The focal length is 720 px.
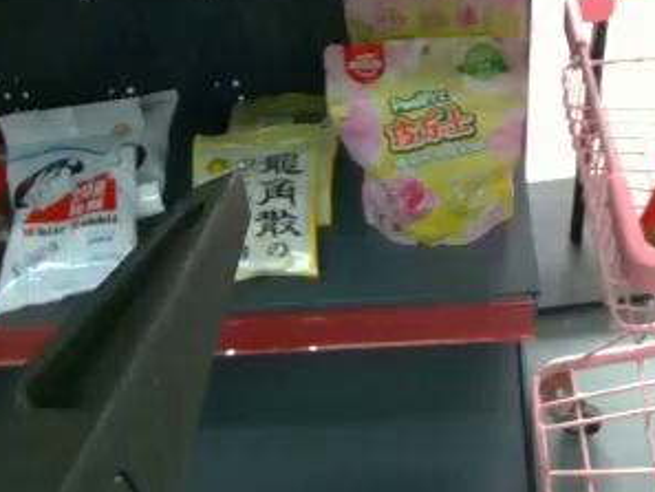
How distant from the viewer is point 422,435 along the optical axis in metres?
0.986

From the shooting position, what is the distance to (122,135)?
2.634ft

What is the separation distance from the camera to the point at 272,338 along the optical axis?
70.1cm

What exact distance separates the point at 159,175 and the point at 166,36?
0.151 metres

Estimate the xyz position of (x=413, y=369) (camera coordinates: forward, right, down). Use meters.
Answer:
(1.045, 0.125, 0.178)

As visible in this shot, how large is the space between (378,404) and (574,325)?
39.9 centimetres

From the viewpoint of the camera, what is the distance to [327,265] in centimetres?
70.6

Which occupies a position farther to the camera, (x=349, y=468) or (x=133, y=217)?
(x=349, y=468)

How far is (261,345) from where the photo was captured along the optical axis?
70.1 cm

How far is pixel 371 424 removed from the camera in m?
1.009

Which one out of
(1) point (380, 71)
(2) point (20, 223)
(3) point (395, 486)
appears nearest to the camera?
(1) point (380, 71)

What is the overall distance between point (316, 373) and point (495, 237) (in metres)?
0.457

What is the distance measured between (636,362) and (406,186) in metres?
0.680

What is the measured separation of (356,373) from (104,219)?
1.483 feet

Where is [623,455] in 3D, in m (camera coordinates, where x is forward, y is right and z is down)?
(1.053, 0.448, 0.322)

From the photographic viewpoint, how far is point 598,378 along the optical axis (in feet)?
3.675

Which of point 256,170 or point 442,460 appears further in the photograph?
point 442,460

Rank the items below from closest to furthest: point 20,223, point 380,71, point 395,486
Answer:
point 380,71
point 20,223
point 395,486

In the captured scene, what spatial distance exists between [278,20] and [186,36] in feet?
0.338

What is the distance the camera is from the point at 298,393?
1058 mm

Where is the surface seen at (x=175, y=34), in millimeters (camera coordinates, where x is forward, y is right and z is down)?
(809, -158, -226)

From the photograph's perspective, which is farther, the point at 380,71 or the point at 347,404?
the point at 347,404

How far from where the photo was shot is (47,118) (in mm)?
809
